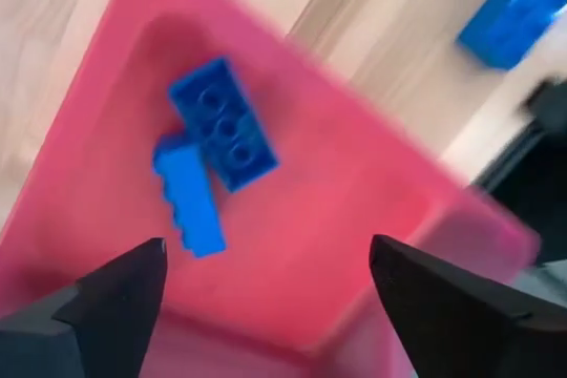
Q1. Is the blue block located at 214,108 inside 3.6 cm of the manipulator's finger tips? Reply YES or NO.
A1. NO

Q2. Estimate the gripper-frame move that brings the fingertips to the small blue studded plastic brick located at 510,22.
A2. 14.1 cm right, 8.0 cm up and 11.1 cm forward

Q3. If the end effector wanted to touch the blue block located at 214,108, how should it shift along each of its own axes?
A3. 2.1 cm left, 3.7 cm up and 7.3 cm forward

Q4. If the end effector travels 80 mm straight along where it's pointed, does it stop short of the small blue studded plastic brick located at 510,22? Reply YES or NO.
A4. YES

